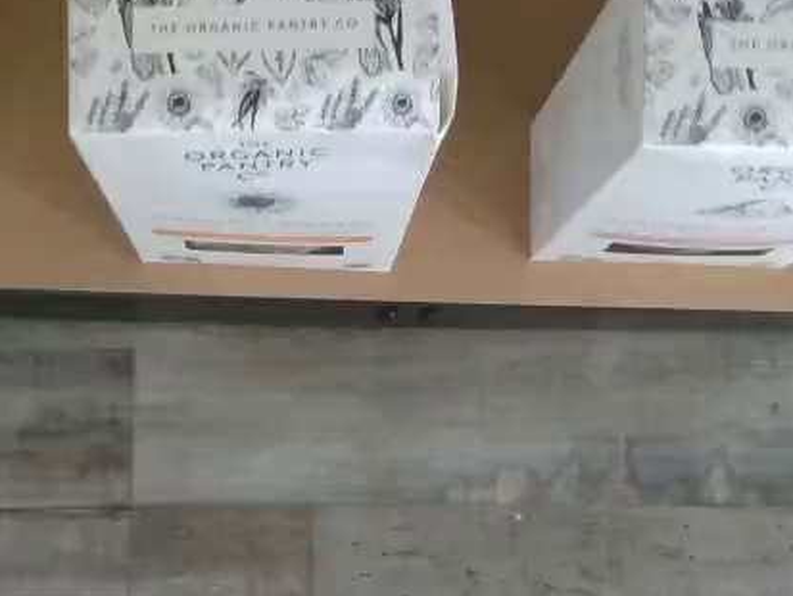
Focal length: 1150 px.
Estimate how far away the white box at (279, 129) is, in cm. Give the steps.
True size ~ 12.1 cm
Endpoints: (70, 129), (446, 129)
Apparent size = 446 - 70 = 376 px
Depth = focal length * true size / apparent size = 1150 * 12.1 / 376 = 37.0 cm
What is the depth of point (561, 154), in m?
0.490
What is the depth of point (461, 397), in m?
0.624
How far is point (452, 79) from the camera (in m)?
0.373
